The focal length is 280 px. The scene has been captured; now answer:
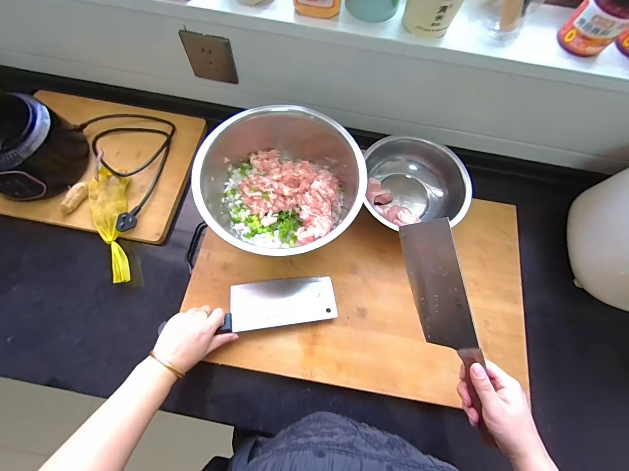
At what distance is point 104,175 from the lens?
1.738ft

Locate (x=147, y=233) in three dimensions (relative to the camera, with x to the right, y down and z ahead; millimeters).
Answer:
(-315, -3, 528)

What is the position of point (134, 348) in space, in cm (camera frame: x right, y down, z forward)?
(-30.9, 19.4, 47.9)

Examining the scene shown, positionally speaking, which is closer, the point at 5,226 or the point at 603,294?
the point at 603,294

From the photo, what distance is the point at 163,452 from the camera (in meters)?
0.568

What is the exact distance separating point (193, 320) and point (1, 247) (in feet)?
1.409

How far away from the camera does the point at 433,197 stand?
1.775 feet

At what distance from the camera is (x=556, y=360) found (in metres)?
0.867

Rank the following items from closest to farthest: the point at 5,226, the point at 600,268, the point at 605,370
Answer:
1. the point at 600,268
2. the point at 5,226
3. the point at 605,370

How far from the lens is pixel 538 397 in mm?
930

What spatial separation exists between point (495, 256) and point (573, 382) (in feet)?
2.190

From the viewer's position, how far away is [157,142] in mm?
594

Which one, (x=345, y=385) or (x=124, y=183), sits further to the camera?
(x=124, y=183)

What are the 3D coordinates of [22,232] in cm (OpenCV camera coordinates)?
(-56.4, -0.6, 53.9)

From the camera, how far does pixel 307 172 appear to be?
525 mm

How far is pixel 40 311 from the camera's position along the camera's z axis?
0.504m

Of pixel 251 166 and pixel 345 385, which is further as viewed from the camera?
pixel 251 166

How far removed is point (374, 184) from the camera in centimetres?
54.9

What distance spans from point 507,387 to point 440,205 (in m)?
0.309

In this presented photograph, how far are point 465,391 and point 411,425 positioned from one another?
338 mm

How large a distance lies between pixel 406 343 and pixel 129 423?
40.7 centimetres

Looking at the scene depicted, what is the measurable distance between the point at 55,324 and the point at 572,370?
129.5cm

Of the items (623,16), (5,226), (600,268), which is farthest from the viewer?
(5,226)
